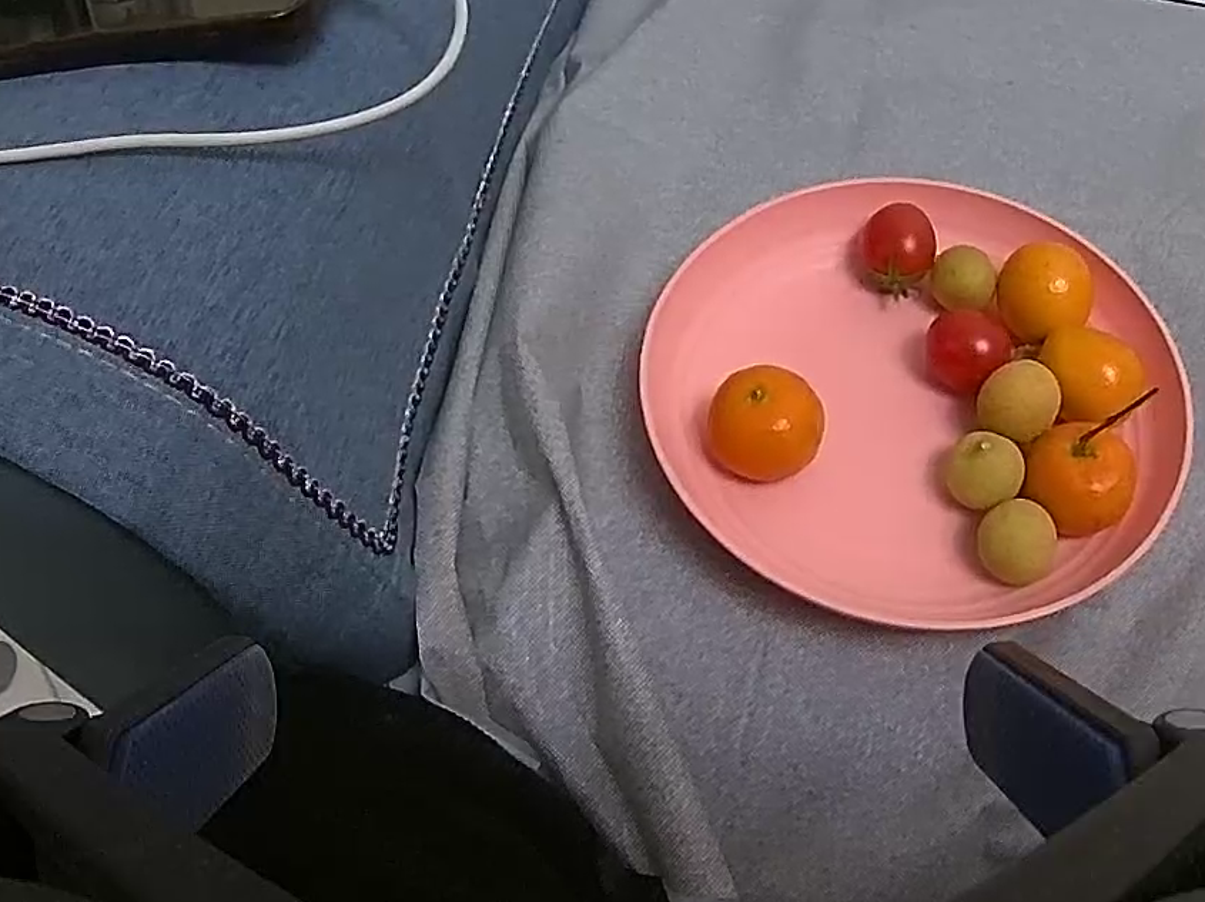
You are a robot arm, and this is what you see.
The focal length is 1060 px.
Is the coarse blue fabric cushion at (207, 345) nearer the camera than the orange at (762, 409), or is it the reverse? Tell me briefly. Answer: The coarse blue fabric cushion is closer to the camera.
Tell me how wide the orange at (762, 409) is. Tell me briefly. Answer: Looks like 0.039 metres.
